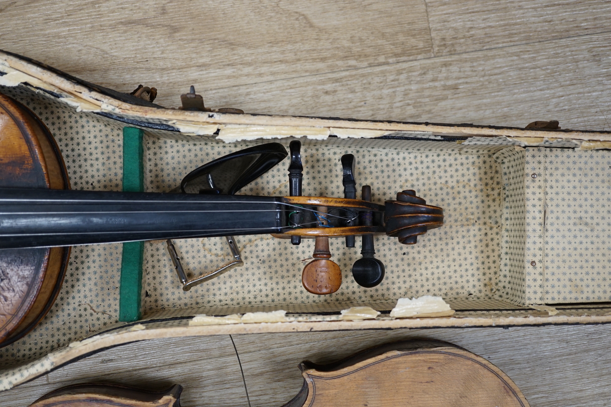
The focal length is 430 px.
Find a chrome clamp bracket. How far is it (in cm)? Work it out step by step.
Location: (209, 275)
Opposite edges: (175, 269), (241, 258)
Size in pixels = √((241 − 175)² + (269 − 258)²) = 67 px
True size ≈ 4.7 cm
Distance = focal length × true size / size in pixels = 430 × 4.7 / 67 = 30.2 cm
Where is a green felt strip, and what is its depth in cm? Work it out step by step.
Location: (131, 248)
Opposite edges: (129, 321), (133, 129)
Size in pixels = √((133 − 129)² + (321 − 129)²) = 192 px
True size ≈ 12.8 cm
Distance = focal length × true size / size in pixels = 430 × 12.8 / 192 = 28.7 cm
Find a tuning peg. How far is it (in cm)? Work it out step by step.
Location: (295, 183)
Opposite edges: (294, 245), (295, 139)
Size in pixels = √((295 − 294)² + (245 − 139)²) = 106 px
True size ≈ 6.7 cm
Distance = focal length × true size / size in pixels = 430 × 6.7 / 106 = 27.2 cm
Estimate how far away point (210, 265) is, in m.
0.320
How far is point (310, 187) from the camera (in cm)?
32.7
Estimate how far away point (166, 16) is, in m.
0.354
